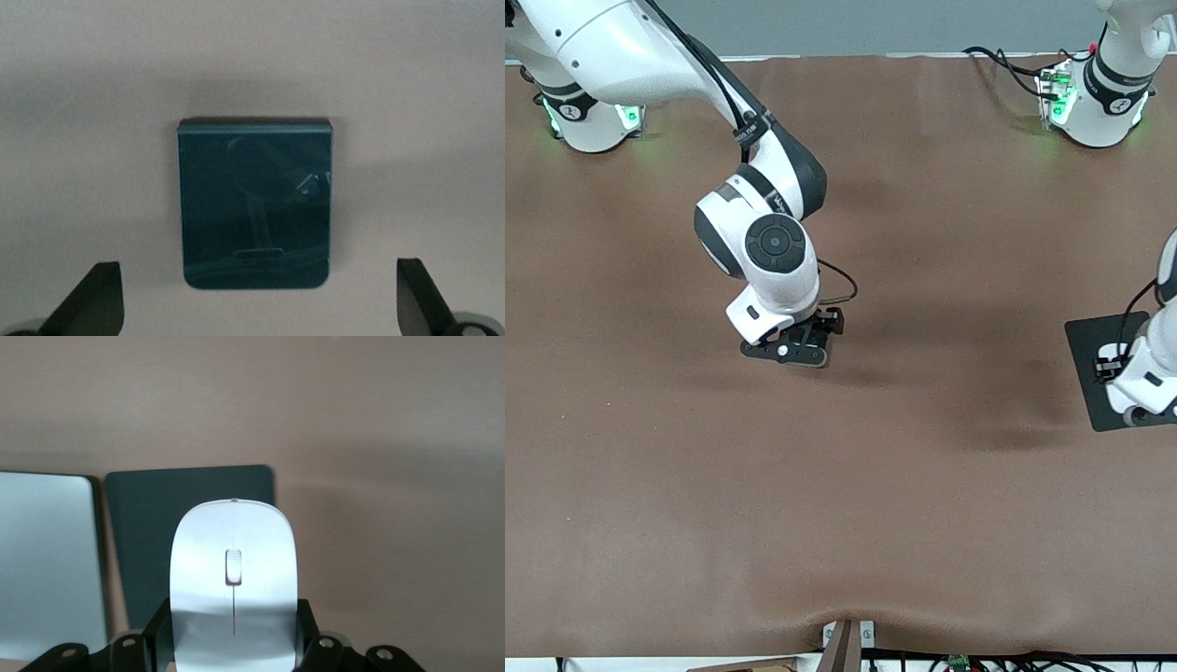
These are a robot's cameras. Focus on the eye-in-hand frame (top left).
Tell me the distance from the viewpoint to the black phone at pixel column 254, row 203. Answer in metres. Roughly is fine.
Around 0.21 metres.
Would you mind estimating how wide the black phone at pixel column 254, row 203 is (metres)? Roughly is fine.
Around 0.07 metres.
